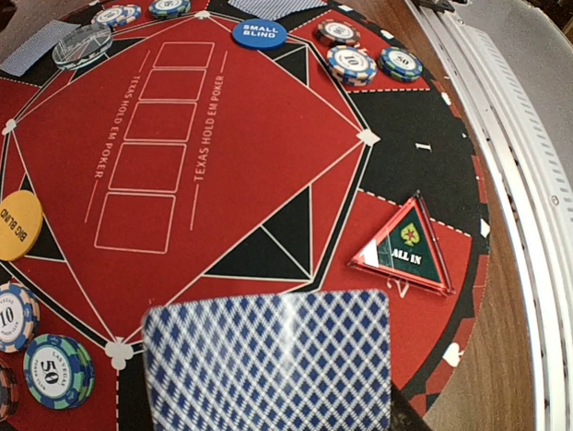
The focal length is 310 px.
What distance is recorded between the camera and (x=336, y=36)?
243 mm

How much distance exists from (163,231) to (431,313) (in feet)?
0.53

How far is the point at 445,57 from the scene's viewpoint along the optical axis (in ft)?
0.92

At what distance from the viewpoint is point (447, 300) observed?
0.17 metres

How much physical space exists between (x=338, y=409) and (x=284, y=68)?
232 millimetres

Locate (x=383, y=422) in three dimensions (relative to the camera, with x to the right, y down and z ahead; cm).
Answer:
(2.3, 4.9, 6.0)

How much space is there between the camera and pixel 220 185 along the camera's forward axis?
0.588 feet

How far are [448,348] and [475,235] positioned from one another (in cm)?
8.1

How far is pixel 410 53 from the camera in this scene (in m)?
0.27

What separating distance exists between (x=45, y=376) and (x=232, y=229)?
0.440 ft

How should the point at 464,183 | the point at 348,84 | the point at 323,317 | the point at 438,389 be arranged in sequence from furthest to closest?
the point at 348,84 → the point at 464,183 → the point at 438,389 → the point at 323,317

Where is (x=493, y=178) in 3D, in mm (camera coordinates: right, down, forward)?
(170, -32, 215)

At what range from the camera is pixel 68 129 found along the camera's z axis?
0.18 m

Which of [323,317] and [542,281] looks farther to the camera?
[542,281]

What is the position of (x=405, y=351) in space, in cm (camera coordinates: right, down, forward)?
(6.6, 7.5, 15.2)

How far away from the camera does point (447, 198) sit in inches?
7.74

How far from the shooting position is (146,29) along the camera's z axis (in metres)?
0.24

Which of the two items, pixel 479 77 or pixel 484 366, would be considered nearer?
pixel 484 366

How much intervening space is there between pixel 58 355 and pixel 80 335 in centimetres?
1.8

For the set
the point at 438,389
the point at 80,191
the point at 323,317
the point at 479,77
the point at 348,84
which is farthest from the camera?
the point at 479,77

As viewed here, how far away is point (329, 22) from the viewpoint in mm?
252

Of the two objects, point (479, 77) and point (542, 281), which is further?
point (479, 77)
